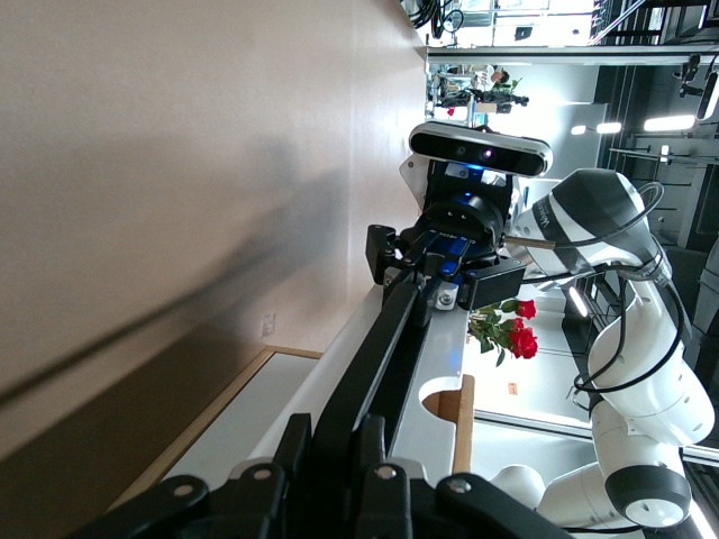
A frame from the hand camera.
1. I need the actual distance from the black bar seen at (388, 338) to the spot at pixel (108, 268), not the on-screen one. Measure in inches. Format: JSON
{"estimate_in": 6.3}
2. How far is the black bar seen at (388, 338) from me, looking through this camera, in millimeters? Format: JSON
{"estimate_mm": 201}
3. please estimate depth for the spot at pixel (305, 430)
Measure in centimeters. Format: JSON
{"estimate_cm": 14.9}
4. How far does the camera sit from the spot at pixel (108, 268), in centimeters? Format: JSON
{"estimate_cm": 23.8}
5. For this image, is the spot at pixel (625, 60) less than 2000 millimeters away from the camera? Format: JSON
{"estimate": true}
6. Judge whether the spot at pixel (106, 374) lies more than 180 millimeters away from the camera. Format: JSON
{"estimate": true}
